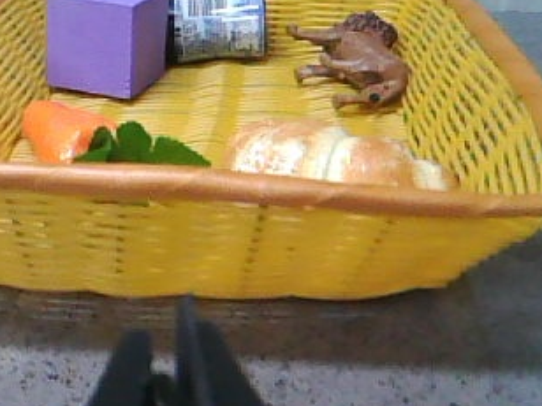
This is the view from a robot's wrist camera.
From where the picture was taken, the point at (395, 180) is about 32.7 centimetres away.
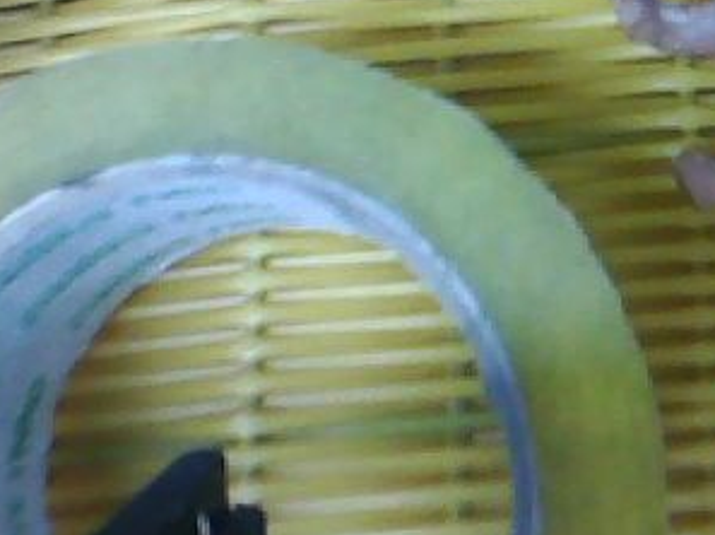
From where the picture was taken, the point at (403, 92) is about 14.4 centimetres away.
